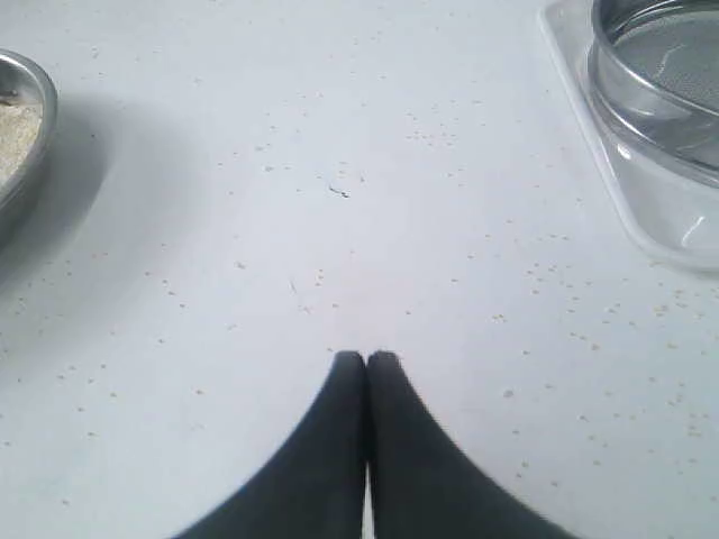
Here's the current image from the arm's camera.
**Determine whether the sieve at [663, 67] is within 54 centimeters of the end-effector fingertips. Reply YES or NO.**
YES

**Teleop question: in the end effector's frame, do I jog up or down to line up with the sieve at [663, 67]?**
up

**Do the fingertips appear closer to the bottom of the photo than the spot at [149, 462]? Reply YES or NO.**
NO

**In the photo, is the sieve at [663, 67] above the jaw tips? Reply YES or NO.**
YES

